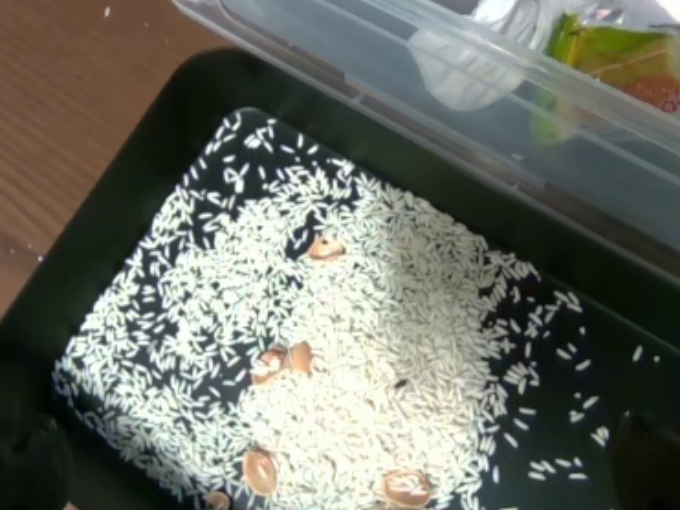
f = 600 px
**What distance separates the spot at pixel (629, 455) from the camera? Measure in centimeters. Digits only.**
8.3

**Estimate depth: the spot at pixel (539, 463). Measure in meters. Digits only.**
0.242

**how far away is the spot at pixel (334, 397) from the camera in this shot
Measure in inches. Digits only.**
10.1

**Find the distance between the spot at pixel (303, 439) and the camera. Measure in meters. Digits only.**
0.254

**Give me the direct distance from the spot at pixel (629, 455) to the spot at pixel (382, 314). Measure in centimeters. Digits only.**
17.8

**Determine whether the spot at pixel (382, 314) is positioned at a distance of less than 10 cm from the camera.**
nope

